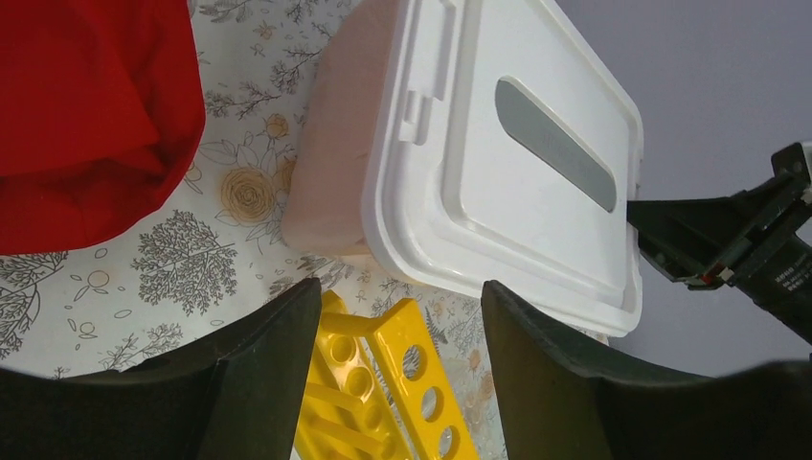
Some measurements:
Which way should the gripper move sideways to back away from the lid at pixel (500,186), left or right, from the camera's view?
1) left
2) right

1

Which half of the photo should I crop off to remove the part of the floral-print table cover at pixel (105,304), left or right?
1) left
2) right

1

